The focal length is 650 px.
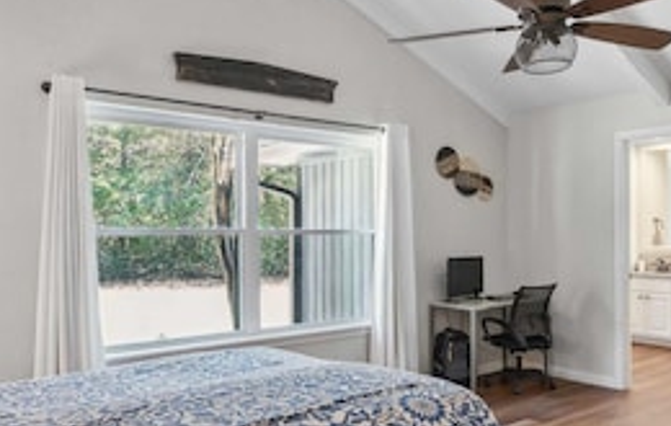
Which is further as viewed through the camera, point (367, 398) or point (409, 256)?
point (409, 256)

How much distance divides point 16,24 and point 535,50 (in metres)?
2.75

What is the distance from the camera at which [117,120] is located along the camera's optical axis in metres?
4.25

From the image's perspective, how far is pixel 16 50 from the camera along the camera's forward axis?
3885 millimetres

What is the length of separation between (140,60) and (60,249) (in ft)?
3.83

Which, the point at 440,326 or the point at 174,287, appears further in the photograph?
the point at 440,326

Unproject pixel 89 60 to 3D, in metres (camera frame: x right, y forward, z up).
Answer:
(-1.25, 4.07, 0.81)

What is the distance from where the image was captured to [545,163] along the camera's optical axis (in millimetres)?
5422

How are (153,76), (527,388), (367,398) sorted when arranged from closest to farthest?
(367,398), (153,76), (527,388)

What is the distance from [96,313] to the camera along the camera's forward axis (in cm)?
389

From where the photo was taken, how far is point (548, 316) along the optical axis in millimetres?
5128

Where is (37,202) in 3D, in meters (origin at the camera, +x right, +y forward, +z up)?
(-1.47, 3.92, 0.03)

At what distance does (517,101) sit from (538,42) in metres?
3.22

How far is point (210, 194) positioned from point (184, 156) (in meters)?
0.28

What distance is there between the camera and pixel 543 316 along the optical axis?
5.02 metres

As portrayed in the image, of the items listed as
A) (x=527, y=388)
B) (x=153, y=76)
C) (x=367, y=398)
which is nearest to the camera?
(x=367, y=398)

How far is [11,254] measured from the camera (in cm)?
386

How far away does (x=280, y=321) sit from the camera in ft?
15.7

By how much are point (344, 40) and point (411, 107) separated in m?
0.72

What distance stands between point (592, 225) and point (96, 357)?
3.58m

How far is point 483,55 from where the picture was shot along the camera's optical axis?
5.02 m

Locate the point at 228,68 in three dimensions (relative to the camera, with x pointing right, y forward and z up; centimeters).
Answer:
(-59, 442, 88)
